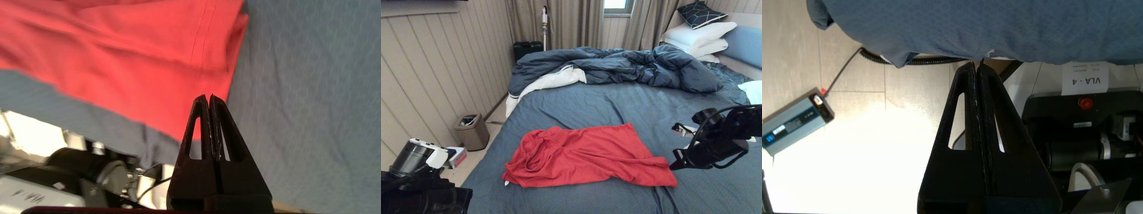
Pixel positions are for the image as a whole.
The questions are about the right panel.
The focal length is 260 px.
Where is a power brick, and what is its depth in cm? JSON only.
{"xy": [793, 120], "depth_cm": 83.0}
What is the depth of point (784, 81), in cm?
82.4
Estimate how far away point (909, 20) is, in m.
0.249
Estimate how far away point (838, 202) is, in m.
0.925
